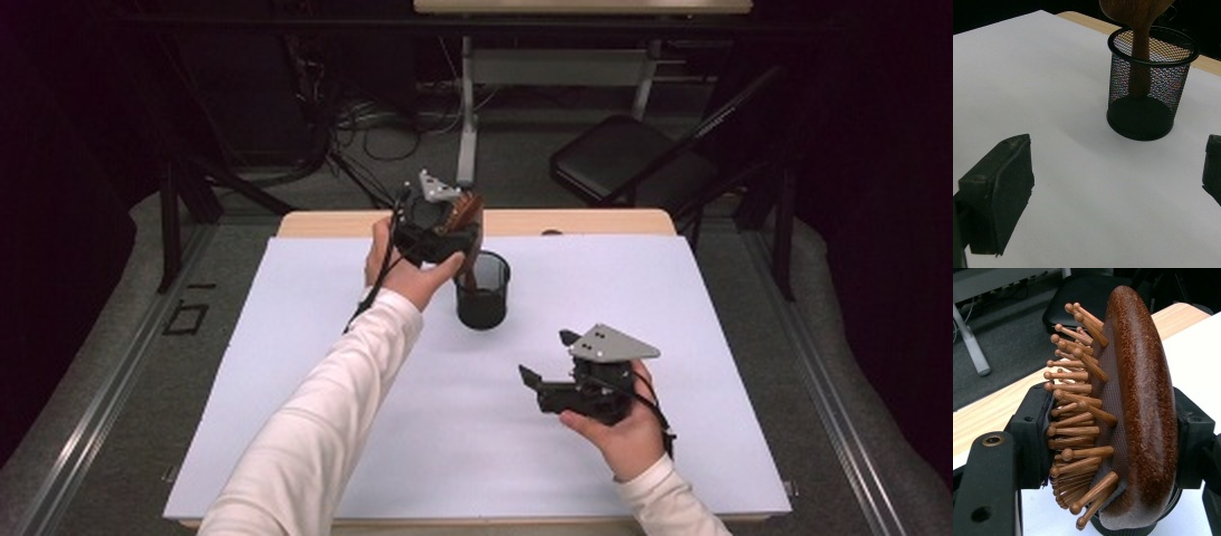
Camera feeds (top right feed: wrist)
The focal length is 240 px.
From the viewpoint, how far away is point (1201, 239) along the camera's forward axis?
7.62 inches

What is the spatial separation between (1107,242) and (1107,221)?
0.02 meters

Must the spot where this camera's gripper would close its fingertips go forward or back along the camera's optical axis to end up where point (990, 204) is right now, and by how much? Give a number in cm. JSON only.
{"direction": "back", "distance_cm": 4.6}

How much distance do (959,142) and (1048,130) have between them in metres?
0.10

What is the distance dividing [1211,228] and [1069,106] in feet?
0.69

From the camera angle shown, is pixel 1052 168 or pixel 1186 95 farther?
pixel 1186 95

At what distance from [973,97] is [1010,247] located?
21.9 cm

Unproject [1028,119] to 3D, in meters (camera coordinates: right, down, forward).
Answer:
(-0.072, -0.017, 0.301)

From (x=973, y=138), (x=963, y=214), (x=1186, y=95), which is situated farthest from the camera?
(x=1186, y=95)

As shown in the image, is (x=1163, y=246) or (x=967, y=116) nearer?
(x=1163, y=246)

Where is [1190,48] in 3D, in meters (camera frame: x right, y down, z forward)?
(0.105, -0.086, 0.241)

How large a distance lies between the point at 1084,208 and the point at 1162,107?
5.00 inches

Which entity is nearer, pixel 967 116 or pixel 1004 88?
pixel 967 116

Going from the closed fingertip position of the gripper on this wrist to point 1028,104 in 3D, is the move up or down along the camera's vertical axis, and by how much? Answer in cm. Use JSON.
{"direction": "up", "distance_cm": 4.5}

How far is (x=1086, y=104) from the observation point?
323mm

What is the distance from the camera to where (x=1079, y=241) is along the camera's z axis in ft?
0.64

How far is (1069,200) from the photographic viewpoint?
0.726 feet

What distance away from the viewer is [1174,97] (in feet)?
0.80

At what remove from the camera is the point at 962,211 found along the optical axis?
0.07 m

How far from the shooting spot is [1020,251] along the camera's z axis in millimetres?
190

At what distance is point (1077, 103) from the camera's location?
0.32m

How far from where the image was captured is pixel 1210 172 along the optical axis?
90mm

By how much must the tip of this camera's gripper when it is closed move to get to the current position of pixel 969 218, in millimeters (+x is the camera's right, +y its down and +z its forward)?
(-45, 16, -45)

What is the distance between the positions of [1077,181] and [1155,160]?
0.09 metres

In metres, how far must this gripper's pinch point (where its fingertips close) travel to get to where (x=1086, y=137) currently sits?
0.17

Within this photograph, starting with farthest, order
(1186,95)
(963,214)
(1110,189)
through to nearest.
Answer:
(1186,95), (1110,189), (963,214)

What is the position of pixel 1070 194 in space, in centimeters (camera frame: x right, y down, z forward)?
(-1.5, 5.6, 22.6)
